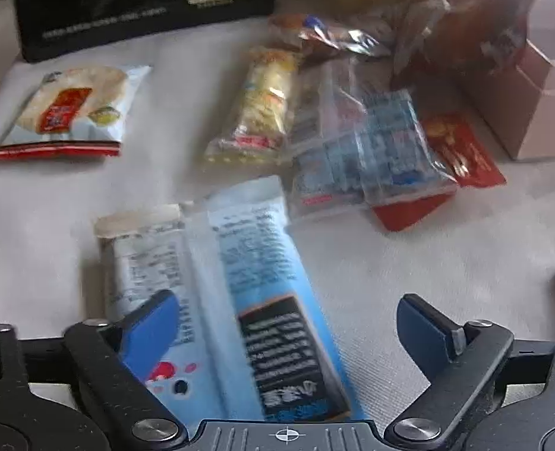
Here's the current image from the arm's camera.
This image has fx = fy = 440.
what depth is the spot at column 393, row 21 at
33.8 cm
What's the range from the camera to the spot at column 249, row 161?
24.1 cm
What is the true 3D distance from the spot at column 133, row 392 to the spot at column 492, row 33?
25.6 cm
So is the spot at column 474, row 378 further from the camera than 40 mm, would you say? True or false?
true
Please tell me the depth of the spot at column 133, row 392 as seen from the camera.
7.3 cm
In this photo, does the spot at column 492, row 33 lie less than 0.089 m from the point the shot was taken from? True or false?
false
